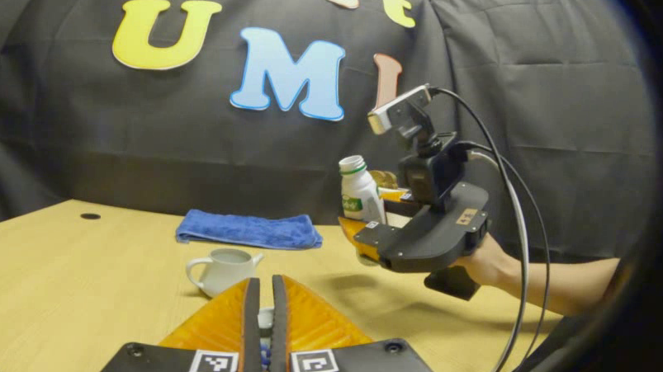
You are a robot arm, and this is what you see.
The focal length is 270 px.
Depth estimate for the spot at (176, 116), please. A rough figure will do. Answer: The camera is 26 inches from the spot at (176, 116).
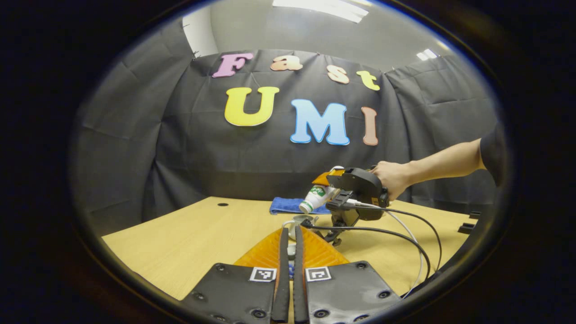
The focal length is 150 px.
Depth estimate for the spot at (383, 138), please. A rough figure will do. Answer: The camera is 36 inches from the spot at (383, 138).
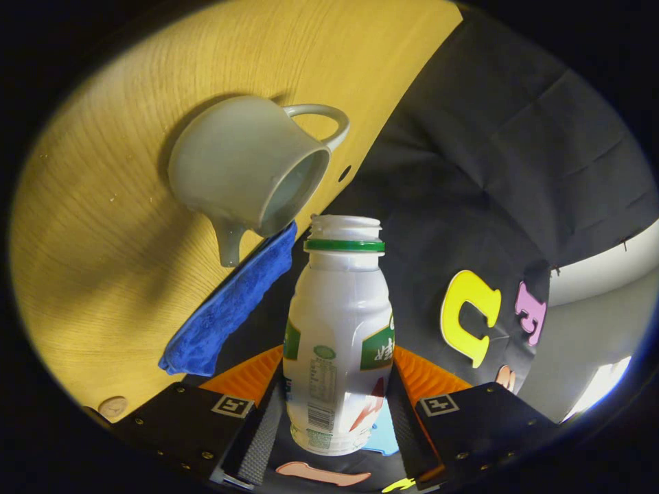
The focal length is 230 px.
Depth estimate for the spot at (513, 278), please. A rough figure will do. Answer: The camera is 26 inches from the spot at (513, 278).
